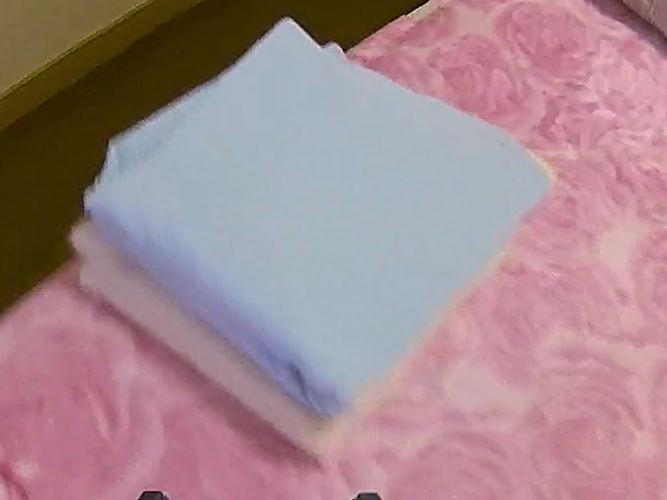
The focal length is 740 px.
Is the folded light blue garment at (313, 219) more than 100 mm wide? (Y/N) Y
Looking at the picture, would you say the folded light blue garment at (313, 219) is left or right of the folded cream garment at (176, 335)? right
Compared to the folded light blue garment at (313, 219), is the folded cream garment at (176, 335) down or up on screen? down
